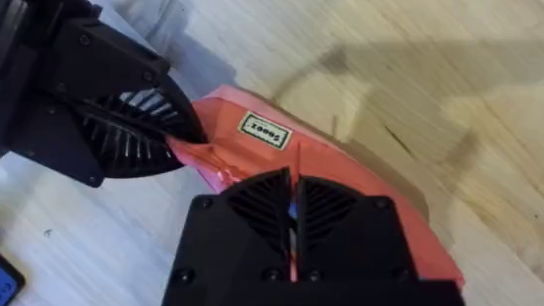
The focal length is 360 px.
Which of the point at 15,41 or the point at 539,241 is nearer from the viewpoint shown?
the point at 15,41

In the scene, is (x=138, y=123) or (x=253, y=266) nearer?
(x=253, y=266)

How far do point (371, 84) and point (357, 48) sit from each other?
0.098 feet

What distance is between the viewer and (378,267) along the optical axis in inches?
4.54

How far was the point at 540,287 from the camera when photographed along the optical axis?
0.290 metres

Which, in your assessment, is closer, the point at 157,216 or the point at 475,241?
the point at 475,241

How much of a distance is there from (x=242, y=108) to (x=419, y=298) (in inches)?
7.86

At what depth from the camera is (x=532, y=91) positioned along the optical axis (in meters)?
0.261

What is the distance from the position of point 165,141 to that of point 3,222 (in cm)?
27.7

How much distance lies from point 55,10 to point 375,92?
0.217 metres

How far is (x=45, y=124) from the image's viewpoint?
8.04 inches

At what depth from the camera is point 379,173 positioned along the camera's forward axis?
29.8 centimetres

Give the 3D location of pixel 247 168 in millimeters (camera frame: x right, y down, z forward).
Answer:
(-16, 10, 239)

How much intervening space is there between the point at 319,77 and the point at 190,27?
116 mm

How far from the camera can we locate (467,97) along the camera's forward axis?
271mm

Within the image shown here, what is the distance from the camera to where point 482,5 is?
0.839 feet

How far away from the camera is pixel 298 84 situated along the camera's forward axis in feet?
0.971

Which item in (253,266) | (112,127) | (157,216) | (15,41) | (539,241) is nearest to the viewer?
(253,266)

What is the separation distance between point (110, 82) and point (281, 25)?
146mm

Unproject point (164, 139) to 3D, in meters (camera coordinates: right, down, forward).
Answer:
(-0.068, -0.009, 0.233)

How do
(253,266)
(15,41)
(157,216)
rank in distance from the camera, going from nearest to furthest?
(253,266) → (15,41) → (157,216)

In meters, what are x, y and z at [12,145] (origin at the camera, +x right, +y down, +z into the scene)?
(-0.143, -0.004, 0.206)

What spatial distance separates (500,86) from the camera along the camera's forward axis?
0.264m
